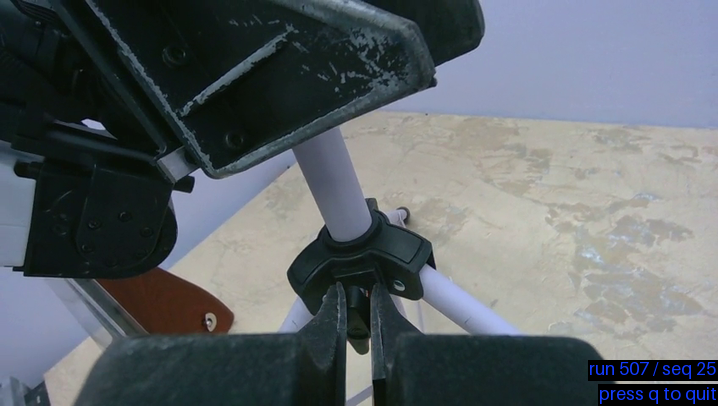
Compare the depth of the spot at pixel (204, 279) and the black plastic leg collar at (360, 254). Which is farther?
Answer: spot at pixel (204, 279)
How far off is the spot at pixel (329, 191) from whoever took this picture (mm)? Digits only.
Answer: 144
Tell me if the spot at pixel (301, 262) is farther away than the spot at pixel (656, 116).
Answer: No
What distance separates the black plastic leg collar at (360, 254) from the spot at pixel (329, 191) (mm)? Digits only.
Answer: 29
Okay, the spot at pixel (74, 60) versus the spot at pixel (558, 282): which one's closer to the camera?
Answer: spot at pixel (74, 60)
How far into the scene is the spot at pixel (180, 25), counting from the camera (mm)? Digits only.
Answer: 104
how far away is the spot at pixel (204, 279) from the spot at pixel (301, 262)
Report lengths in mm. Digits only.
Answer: 439
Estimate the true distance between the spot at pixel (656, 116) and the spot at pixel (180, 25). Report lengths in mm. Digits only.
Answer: 555
